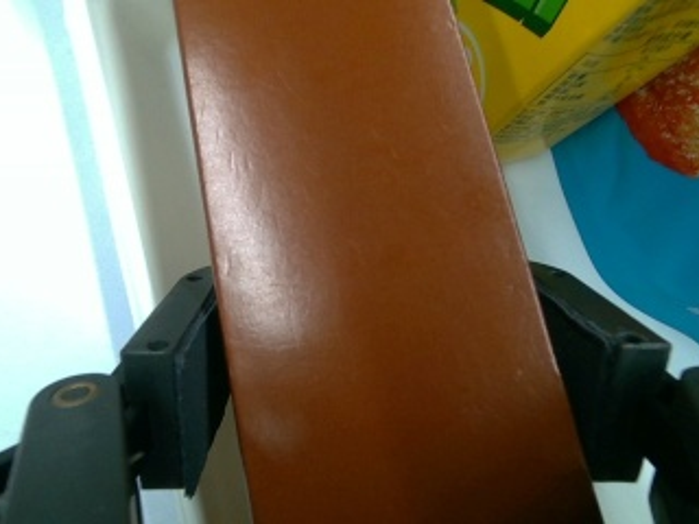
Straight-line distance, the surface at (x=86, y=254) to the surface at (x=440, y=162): 9.5 cm.
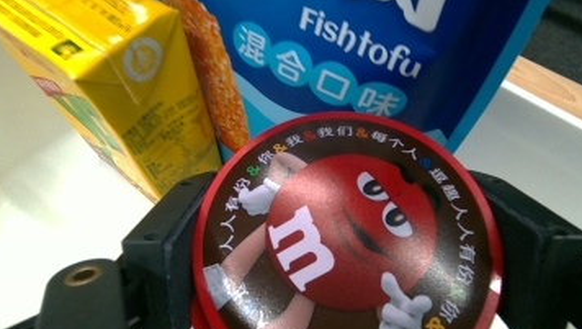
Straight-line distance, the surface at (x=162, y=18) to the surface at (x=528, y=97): 14.1 cm.
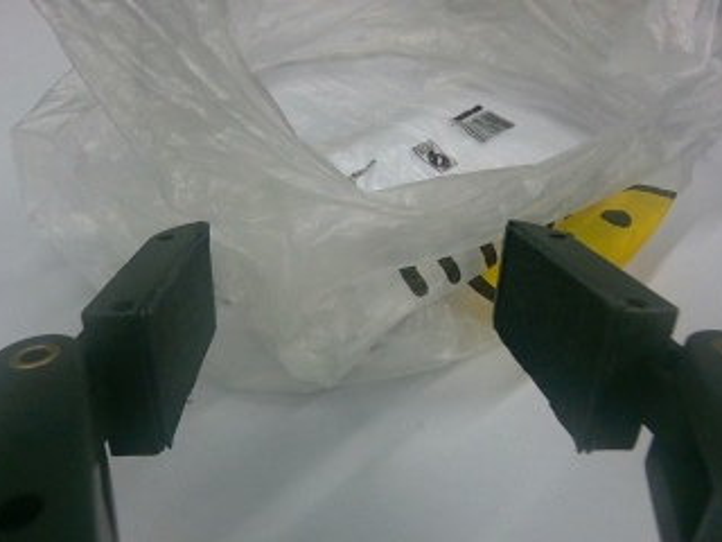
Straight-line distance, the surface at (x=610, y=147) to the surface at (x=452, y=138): 10.1 cm.
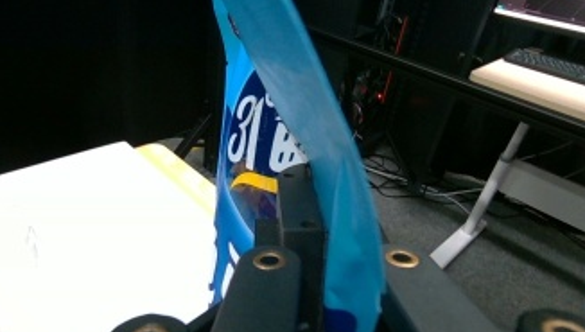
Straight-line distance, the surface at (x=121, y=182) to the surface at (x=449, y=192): 163.7 cm.
